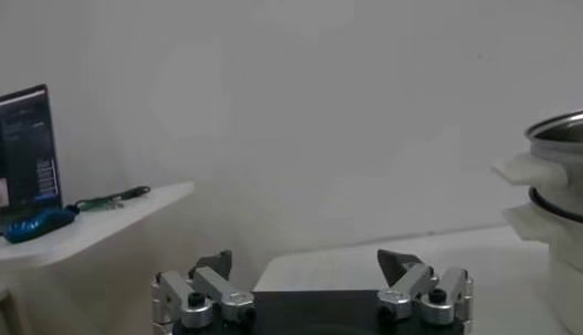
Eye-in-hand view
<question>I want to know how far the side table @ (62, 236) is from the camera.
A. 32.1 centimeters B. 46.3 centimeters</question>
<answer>B.</answer>
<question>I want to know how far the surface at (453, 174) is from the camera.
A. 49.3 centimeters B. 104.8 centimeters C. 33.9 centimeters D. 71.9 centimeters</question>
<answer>D.</answer>
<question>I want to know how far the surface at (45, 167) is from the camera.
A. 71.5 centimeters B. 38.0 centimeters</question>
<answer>A.</answer>
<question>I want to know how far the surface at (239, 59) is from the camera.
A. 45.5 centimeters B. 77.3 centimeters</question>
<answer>B.</answer>
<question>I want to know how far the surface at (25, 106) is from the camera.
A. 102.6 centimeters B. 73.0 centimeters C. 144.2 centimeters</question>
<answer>B.</answer>
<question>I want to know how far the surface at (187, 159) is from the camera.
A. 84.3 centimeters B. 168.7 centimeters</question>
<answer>A.</answer>
